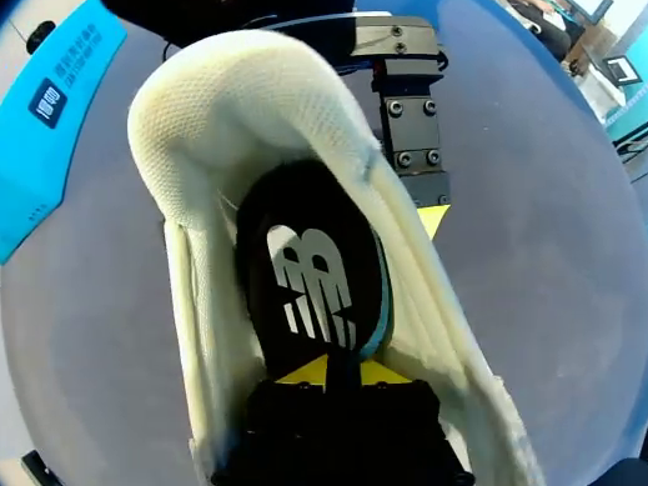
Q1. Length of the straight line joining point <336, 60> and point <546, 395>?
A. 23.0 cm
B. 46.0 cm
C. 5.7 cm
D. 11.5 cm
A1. A

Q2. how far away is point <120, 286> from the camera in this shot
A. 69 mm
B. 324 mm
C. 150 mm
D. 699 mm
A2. C

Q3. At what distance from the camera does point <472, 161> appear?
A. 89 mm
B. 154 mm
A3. B

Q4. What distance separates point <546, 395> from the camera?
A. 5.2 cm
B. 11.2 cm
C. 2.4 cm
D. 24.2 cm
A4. B

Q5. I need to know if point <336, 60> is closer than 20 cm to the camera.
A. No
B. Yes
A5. B

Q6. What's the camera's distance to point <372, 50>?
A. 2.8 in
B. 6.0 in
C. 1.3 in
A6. A

